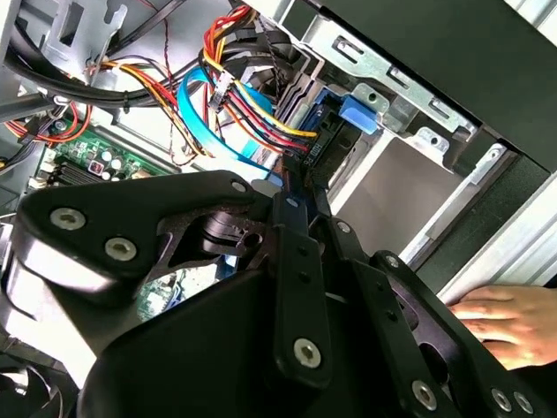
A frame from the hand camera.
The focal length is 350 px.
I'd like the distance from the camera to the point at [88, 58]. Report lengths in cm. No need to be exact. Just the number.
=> 23
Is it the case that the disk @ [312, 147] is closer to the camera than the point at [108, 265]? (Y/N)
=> N
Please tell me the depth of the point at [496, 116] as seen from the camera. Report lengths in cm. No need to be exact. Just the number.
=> 14
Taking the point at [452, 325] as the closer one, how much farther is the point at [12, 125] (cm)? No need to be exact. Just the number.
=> 14
